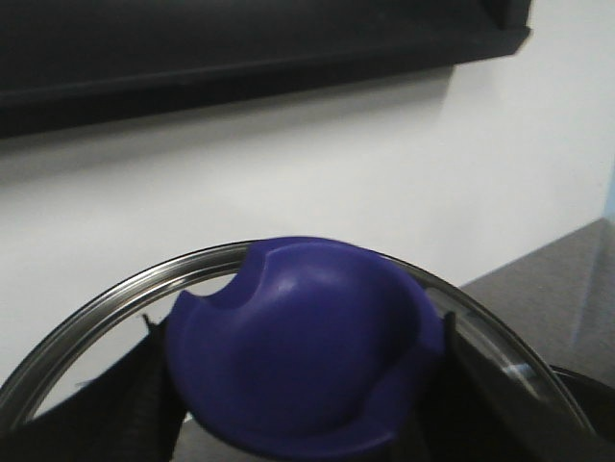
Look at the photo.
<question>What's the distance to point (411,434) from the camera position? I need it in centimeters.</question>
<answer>11.0cm</answer>
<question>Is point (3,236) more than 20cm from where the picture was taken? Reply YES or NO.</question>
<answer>YES</answer>
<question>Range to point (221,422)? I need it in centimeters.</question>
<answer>8.9cm</answer>
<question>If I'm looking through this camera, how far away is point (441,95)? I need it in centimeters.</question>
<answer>47.7cm</answer>
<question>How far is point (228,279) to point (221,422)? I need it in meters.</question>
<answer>0.097m</answer>
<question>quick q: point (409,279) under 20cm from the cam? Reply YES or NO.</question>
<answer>YES</answer>
